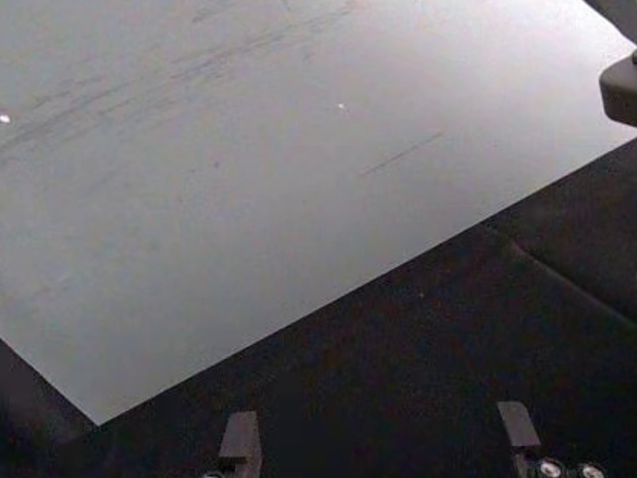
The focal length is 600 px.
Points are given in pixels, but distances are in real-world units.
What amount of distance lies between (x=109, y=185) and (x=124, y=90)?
10.2 centimetres

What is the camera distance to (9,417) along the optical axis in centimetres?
59.2

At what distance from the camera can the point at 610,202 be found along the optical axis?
1.454 ft

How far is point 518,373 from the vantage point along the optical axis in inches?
14.11

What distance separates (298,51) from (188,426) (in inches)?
15.91

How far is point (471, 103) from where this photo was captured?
2.380ft

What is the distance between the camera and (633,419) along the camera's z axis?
1.020 feet

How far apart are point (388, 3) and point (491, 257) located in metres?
0.351

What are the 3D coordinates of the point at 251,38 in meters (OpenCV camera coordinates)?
(-0.071, -0.213, 0.631)

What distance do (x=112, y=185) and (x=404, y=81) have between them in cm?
34.6

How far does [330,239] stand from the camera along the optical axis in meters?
0.741

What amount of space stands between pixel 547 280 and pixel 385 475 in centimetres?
17.2

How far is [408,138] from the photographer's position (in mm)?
720

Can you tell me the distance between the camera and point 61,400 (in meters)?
0.632

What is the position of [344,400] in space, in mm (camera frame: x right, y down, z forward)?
(17, 102, 391)

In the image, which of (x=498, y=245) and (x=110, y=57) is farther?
(x=110, y=57)

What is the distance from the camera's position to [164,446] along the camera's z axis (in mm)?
423

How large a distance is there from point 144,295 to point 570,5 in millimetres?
622

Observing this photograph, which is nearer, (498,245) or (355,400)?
(355,400)

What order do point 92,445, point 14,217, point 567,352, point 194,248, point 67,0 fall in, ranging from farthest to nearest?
point 194,248 > point 14,217 > point 67,0 > point 92,445 > point 567,352

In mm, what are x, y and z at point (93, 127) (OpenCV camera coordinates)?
(-230, -115, 623)

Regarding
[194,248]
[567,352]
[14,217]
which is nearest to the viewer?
[567,352]

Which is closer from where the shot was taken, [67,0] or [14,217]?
[67,0]
